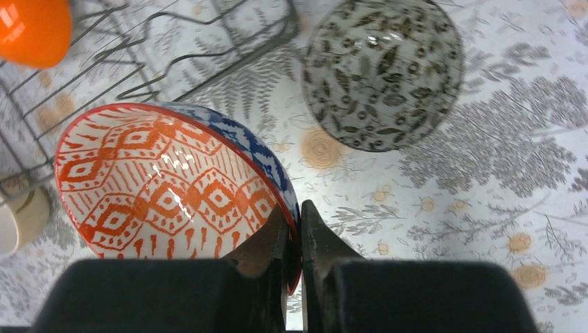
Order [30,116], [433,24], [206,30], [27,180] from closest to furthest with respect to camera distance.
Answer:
[433,24] → [206,30] → [30,116] → [27,180]

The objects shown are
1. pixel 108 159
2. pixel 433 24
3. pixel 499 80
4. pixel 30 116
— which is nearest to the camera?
pixel 108 159

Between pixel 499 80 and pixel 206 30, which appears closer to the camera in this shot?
pixel 499 80

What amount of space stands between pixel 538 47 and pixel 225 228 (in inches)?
11.04

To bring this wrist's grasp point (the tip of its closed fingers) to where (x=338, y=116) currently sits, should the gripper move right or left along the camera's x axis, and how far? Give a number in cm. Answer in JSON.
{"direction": "right", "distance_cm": 3.7}

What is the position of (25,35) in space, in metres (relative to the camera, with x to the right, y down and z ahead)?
(-0.267, -0.132, 0.292)

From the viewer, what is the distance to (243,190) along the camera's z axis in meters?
0.153

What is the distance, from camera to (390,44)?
0.835ft

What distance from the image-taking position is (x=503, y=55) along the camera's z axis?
0.248 meters

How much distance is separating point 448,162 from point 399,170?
0.045m

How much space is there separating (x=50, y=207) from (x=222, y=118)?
0.477 meters

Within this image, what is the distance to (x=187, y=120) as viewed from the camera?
4.00 inches

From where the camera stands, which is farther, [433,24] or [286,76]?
[286,76]

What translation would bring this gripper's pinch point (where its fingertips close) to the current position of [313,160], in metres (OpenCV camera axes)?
(0.018, -0.028, 0.168)

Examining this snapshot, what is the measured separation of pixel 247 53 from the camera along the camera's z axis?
11.84 inches

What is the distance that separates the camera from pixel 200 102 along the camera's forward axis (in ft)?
1.082

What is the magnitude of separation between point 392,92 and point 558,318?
11.26 inches

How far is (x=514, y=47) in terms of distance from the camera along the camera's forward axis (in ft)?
0.803

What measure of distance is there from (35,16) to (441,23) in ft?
1.205

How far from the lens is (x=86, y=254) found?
452 mm

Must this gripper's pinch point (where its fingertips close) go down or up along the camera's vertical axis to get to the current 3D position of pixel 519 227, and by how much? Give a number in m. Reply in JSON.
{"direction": "down", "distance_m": 0.037}

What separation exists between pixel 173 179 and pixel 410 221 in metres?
0.244

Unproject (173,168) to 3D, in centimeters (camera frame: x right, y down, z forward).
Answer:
(-6.4, -0.1, 15.5)

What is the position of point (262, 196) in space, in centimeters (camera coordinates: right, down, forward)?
(-1.7, 1.3, 14.7)

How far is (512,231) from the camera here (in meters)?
0.288

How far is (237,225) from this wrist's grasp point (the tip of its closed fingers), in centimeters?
3.5

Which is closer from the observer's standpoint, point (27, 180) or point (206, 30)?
point (206, 30)
